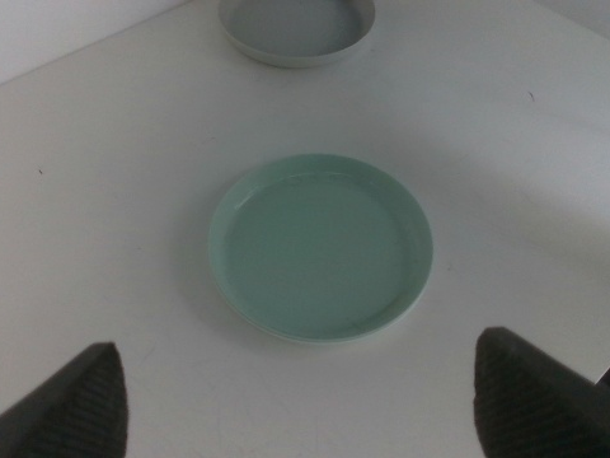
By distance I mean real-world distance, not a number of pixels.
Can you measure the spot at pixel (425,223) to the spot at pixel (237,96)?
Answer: I'd say 27.2 cm.
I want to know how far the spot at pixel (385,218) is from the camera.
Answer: The camera is 50.2 cm from the spot at pixel (385,218).
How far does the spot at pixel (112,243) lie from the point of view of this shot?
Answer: I'd estimate 49.8 cm.
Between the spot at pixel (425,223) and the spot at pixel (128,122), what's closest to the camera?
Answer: That's the spot at pixel (425,223).
